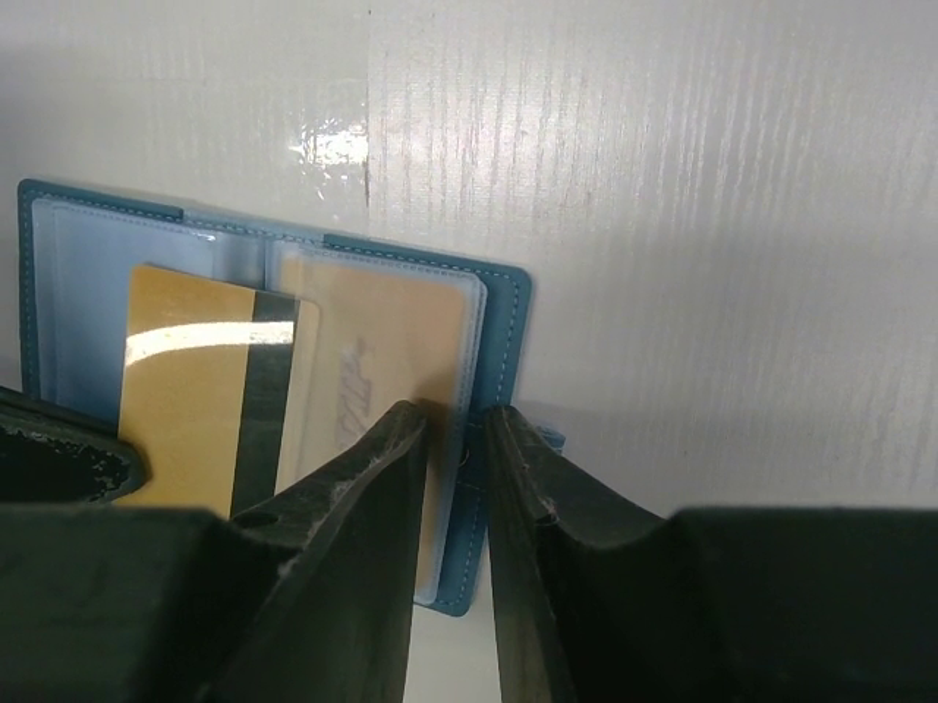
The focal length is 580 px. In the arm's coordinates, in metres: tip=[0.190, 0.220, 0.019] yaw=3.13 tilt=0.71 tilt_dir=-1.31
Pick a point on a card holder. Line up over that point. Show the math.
Card holder: at (82, 237)
Going straight down, the gripper lands at: (459, 413)
Gap right in the image ≈ -0.119 m
Gap up in the image ≈ 0.045 m
Image right, in the arm's axes = (cos(yaw), sin(yaw)) = (cos(3.13), sin(3.13)) = (-1.000, 0.012)
Image up, in the arm's axes = (-sin(yaw), cos(yaw)) = (-0.012, -1.000)
Move = gap right × image right + gap up × image up = -0.119 × (-1.000, 0.012) + 0.045 × (-0.012, -1.000) = (0.118, -0.046) m
Goal = tip + move = (0.190, 0.220) + (0.118, -0.046) = (0.308, 0.174) m
Length of the move = √(0.118² + (-0.046)²) = 0.127 m
Lined up already (within 0.02 m)? 0.127 ≥ 0.02, so no
